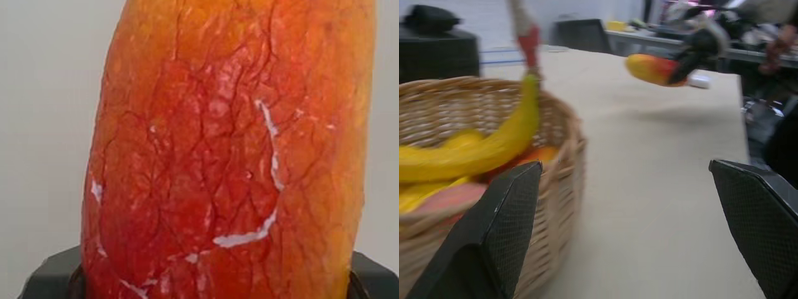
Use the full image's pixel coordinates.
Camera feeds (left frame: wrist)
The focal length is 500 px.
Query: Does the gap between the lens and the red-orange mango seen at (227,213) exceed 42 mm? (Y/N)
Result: Y
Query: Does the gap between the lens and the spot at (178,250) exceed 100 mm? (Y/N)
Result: N
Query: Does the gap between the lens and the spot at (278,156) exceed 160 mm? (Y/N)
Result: N
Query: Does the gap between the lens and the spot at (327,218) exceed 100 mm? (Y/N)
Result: N
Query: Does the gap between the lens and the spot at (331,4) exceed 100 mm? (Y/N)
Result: N
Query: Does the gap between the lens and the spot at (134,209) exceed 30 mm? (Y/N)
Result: Y
